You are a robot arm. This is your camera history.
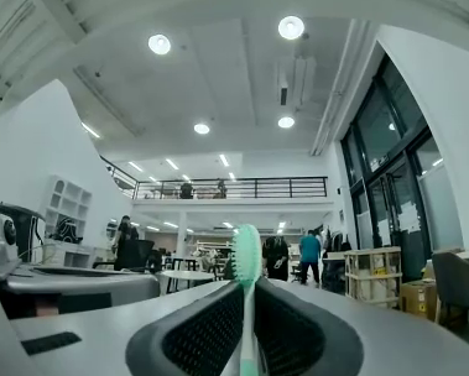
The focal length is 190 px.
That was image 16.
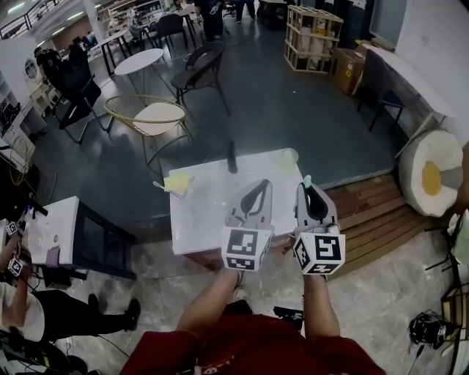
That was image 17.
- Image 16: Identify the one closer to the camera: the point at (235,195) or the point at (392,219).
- The point at (392,219)
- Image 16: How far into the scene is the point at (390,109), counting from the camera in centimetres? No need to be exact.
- 276 centimeters
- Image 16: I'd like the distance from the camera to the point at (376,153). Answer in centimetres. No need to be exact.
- 355 centimeters
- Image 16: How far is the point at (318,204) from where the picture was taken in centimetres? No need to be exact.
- 568 centimeters
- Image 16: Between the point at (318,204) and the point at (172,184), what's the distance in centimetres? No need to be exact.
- 536 centimeters
